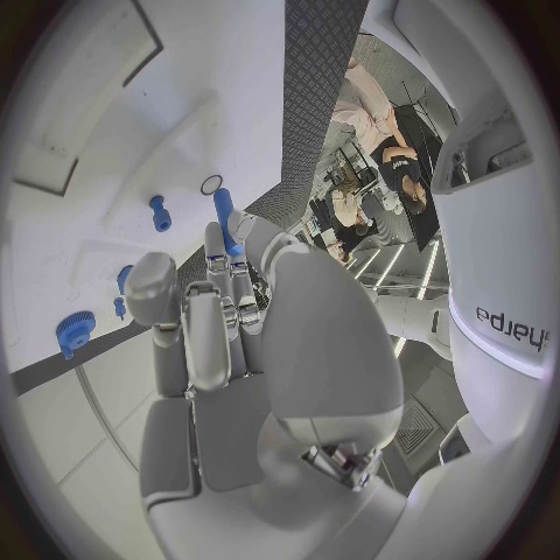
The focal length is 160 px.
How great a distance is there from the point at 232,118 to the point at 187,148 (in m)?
0.037

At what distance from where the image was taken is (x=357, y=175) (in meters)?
1.783

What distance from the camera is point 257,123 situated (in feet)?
0.349

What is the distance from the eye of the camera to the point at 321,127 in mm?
162

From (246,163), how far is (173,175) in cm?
7.6

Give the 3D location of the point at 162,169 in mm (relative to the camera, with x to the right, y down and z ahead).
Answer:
(-78, -61, 82)

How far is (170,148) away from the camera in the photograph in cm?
7.5

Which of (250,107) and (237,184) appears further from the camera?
(237,184)

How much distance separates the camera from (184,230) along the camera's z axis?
16.1 centimetres

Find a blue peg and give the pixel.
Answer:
[224, 215]

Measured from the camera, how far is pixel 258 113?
98 mm

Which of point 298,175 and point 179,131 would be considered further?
point 298,175

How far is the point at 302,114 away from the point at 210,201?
0.123 m

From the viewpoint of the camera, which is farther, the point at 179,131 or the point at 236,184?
the point at 236,184

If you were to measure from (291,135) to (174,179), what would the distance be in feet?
0.425

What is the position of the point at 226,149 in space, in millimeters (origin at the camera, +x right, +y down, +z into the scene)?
(-40, -87, 111)

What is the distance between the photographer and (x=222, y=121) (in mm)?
86

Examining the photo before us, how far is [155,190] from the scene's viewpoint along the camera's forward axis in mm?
90
